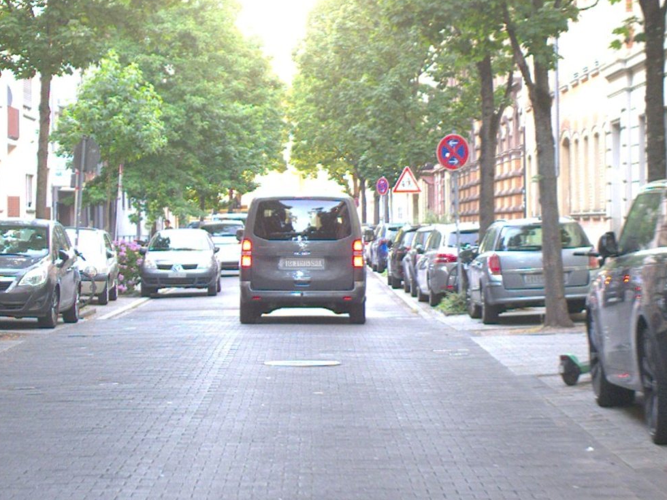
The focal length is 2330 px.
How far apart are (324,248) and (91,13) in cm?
661

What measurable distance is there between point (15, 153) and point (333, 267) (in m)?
28.9

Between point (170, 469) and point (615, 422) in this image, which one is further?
point (615, 422)

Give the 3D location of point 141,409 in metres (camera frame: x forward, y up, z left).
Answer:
(18.99, -1.29, 1.57)

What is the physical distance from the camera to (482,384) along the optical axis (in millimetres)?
21749

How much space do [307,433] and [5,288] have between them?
33.8 feet

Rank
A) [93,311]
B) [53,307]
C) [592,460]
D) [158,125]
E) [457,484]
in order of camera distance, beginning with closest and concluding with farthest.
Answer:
[457,484] < [592,460] < [53,307] < [93,311] < [158,125]

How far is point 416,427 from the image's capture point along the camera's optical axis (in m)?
17.5

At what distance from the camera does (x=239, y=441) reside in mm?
16523

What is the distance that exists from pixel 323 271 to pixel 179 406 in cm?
1416

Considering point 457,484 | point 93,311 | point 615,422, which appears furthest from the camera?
point 93,311

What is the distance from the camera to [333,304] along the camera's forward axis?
1342 inches

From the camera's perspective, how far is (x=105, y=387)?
21.6 meters

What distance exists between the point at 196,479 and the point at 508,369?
9996 millimetres

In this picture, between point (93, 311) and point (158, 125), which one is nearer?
point (93, 311)

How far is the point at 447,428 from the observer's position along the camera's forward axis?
57.6 feet

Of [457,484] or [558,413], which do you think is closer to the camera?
[457,484]

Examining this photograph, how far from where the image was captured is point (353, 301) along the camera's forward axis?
33258 mm

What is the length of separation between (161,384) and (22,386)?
4.42 ft

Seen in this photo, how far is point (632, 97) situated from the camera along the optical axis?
50645 millimetres

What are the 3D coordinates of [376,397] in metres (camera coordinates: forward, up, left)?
(20.06, -1.26, -0.37)

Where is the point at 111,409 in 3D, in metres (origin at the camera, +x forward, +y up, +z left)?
(19.24, -1.31, 1.83)

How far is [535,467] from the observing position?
14936 millimetres
